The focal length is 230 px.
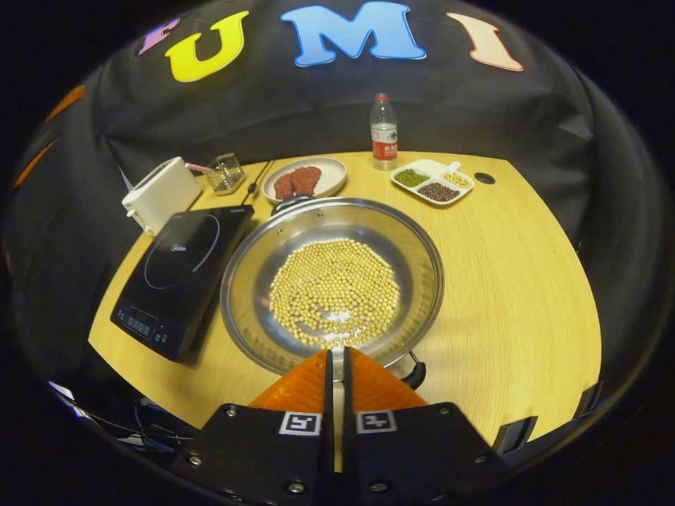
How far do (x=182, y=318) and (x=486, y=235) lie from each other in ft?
1.667

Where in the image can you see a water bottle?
(383,130)

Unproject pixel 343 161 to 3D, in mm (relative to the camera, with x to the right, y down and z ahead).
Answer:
(19, -294, 602)

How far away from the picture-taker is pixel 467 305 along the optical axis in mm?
270

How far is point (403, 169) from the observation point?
498 mm

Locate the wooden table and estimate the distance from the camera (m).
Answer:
(515,281), 0.271 m

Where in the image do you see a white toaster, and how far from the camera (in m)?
(160,193), 0.422 m

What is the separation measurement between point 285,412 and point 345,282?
0.227 meters

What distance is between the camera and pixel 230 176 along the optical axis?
0.572 m

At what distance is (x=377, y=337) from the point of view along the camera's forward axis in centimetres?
23.5

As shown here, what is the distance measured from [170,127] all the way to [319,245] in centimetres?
74.4

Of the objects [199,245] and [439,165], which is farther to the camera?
[439,165]

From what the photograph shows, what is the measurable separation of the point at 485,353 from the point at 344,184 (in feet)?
1.548

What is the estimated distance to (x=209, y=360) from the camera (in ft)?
0.876

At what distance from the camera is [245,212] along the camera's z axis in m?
0.407

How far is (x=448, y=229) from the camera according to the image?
1.214 feet

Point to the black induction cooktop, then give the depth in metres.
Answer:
(178, 270), 0.320 metres

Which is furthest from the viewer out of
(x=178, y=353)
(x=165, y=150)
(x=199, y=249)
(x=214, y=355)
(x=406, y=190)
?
(x=165, y=150)

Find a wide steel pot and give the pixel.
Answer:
[420,256]

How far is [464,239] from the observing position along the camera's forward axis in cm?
34.8

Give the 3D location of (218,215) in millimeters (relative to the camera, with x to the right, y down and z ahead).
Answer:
(-237, -87, 411)
